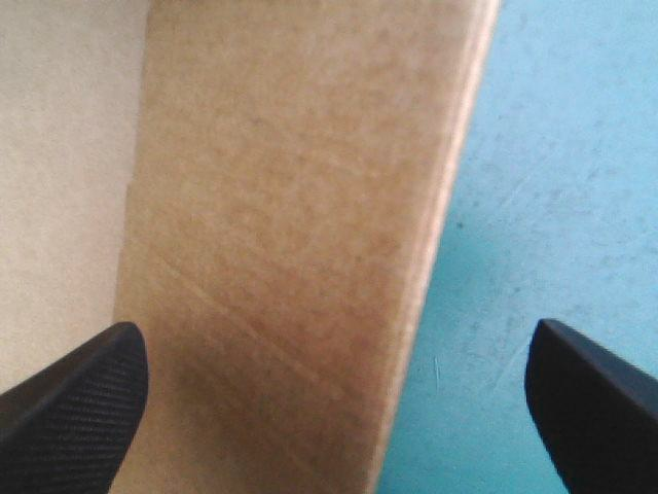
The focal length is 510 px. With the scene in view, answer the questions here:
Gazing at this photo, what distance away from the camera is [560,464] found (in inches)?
4.23

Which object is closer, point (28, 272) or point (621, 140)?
point (621, 140)

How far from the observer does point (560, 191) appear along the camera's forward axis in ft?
0.588

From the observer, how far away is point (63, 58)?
18.6 centimetres

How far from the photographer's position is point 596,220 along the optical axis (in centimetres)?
18.0

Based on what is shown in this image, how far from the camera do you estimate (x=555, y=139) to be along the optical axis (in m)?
0.176

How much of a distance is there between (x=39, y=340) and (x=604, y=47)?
0.235 metres

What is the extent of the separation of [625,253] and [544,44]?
78 mm

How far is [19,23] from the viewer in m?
0.186

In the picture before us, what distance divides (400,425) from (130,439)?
0.116 m

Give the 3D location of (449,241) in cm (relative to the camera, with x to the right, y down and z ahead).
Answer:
(4.5, 0.7, 18.6)

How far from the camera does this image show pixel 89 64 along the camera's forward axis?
186mm

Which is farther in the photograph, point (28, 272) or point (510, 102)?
point (28, 272)

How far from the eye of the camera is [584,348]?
10.2 cm

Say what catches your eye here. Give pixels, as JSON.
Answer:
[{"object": "brown wall", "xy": [298, 206]}]

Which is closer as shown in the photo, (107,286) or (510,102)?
(510,102)

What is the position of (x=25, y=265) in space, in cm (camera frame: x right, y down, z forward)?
(-11.9, 1.6, 20.1)

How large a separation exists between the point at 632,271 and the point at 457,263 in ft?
0.198
